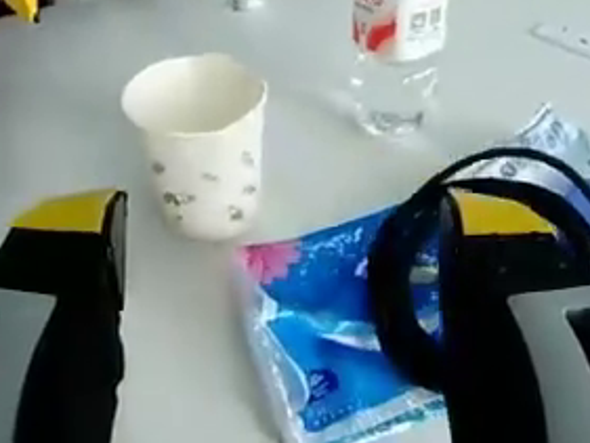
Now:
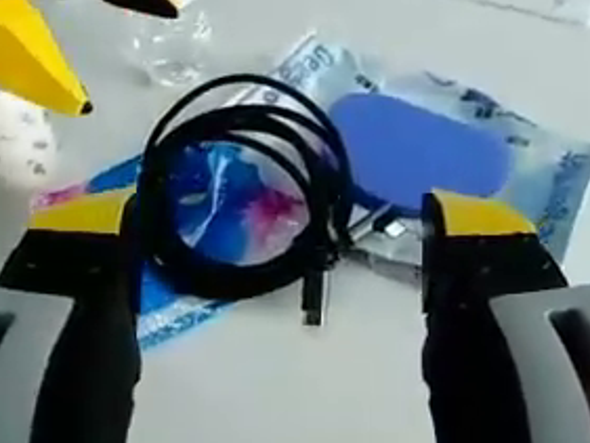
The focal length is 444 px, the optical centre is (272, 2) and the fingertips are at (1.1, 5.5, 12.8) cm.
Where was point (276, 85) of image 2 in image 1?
[555, 164]
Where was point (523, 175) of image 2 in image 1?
out of view
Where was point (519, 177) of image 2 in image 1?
out of view
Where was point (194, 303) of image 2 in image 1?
[423, 396]
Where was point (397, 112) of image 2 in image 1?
out of view
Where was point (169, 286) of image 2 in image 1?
[402, 377]
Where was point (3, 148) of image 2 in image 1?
[202, 187]
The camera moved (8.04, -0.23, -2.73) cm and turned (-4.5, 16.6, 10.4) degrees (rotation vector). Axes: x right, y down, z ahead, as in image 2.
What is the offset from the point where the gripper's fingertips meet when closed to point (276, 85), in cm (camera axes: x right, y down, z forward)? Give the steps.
Same point in image 1: (555, 164)
Lens distortion: too large to triangulate
Estimated depth ≈ 21.2 cm
Right of the camera = (x − centre x) × depth / focal length = (276 − 272) × 21.2 / 444 = 0.2 cm
Down from the camera = (y − centre y) × depth / focal length = (85 − 2) × 21.2 / 444 = 4.0 cm
From the fingertips = (right, down, depth) − fingertips = (0.2, 4.0, 21.2) − (1.1, 5.5, 12.8) = (-0.9, -1.5, 8.4) cm
Between the fingers? no
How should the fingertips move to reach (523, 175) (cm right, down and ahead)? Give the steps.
Same point in image 1: out of view, so can't triangulate
Estimated depth ≈ 18.5 cm
Right of the camera ≈ 12.6 cm
Down from the camera ≈ 8.7 cm
From the fingertips = (right, down, depth) − fingertips = (12.6, 8.7, 18.5) − (1.1, 5.5, 12.8) = (11.5, 3.2, 5.7) cm
Between the fingers? no
